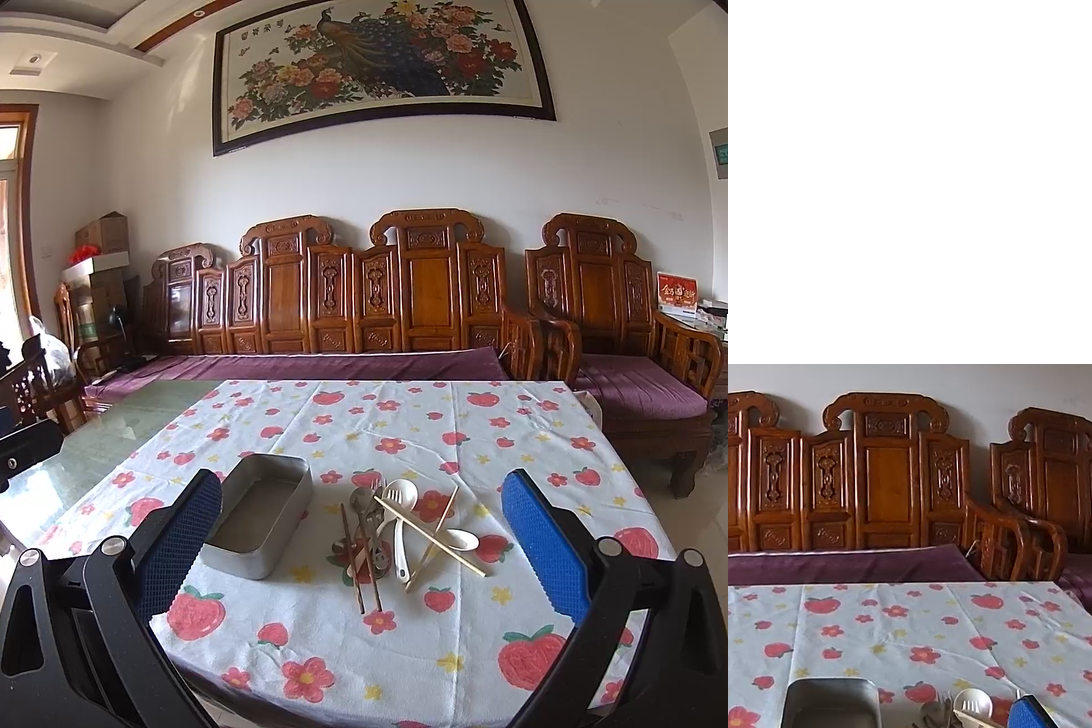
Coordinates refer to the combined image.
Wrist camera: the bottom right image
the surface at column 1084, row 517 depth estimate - 1.72 m
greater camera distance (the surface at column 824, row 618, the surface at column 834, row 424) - The surface at column 834, row 424
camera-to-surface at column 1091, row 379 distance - 1.67 m
